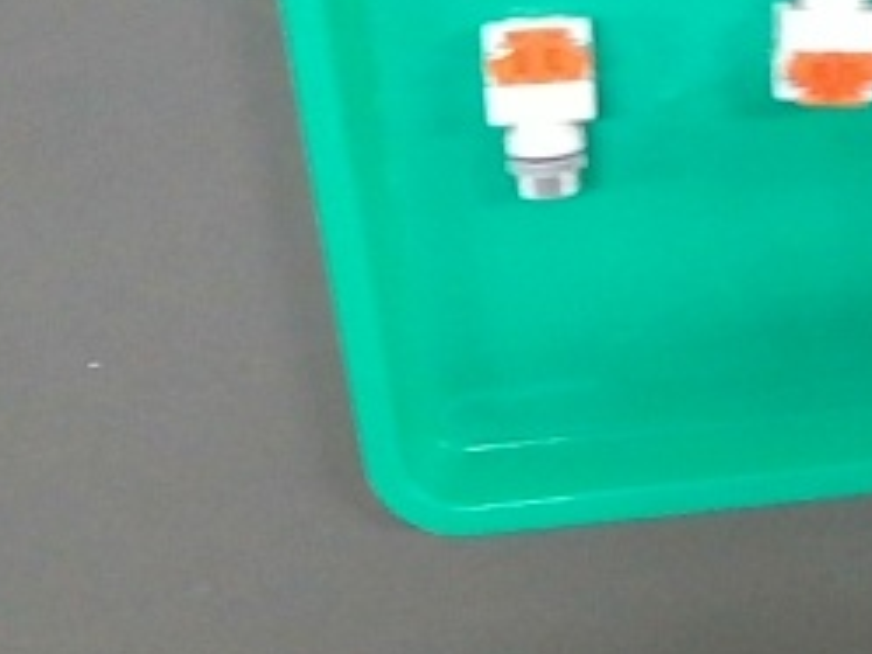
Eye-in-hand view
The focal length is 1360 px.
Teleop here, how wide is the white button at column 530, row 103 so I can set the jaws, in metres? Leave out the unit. 0.040
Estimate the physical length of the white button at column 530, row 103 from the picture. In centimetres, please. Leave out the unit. 6.6
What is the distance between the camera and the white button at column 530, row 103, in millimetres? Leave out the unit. 486
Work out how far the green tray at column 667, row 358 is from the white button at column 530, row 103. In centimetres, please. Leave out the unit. 12.6
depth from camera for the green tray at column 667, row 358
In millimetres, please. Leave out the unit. 552
